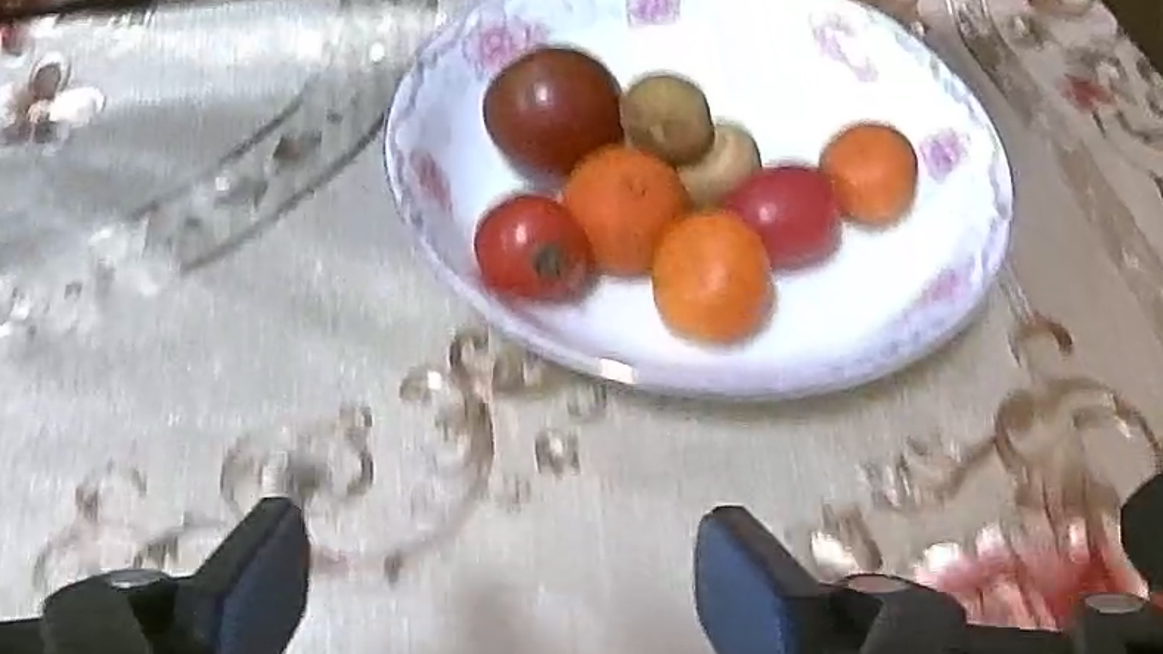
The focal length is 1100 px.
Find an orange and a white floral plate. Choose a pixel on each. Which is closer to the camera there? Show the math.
Orange: pixel (623, 195), depth: about 28.3 cm
White floral plate: pixel (796, 61), depth: about 35.1 cm
Compare the depths: 28.3 < 35.1
Closer to the camera: orange
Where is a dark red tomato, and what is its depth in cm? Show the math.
Pixel: (526, 248)
Opposite edges: (475, 248), (589, 248)
Size in pixels = 589 - 475 = 114 px
Real size: about 2.9 cm
Distance from the camera = focal length * real size / size in pixels = 1100 * 2.9 / 114 = 28.0 cm
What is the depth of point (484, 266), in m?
0.28
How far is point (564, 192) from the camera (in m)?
0.29
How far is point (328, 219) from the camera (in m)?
0.32
